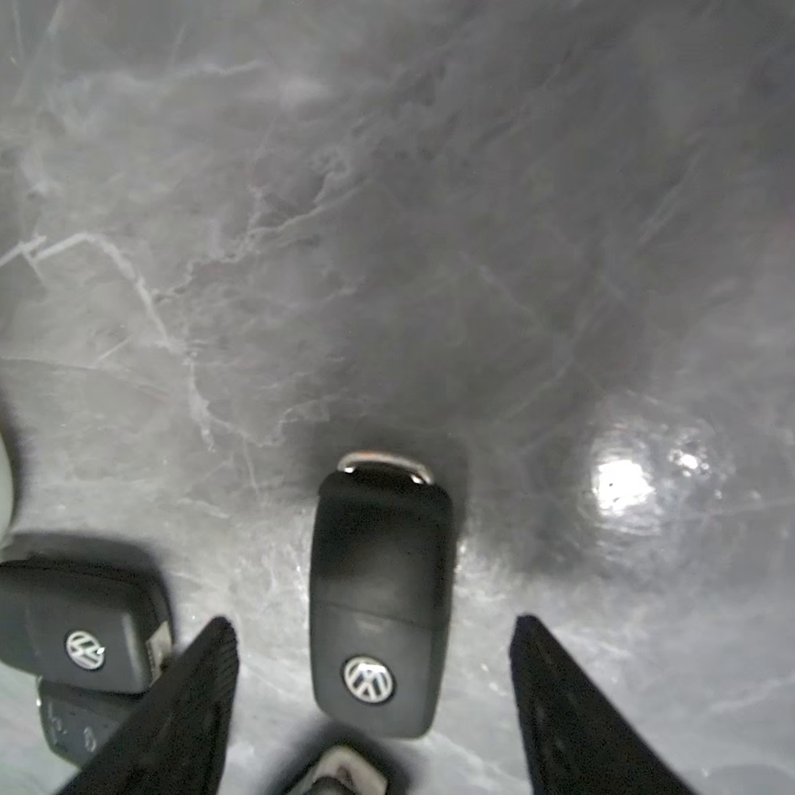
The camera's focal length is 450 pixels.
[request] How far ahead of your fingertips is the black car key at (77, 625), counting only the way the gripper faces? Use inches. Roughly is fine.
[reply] 1 inch
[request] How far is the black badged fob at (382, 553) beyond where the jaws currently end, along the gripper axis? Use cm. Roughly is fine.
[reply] 1 centimetre
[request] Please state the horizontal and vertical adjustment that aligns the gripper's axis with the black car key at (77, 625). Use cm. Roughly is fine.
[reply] 8 centimetres to the left, 3 centimetres down
